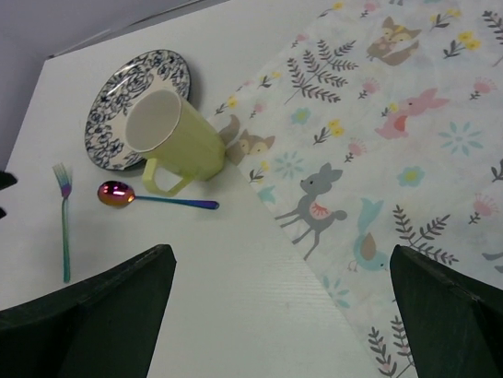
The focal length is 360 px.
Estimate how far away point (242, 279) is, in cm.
41.1
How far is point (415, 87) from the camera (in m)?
0.40
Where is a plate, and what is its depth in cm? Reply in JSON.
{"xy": [157, 69], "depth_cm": 59.9}
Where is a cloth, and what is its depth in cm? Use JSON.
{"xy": [400, 124], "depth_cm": 39.1}
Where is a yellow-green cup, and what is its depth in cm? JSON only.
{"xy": [189, 140], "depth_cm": 40.4}
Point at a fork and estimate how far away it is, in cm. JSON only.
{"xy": [63, 174], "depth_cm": 62.6}
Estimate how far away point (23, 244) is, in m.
0.61
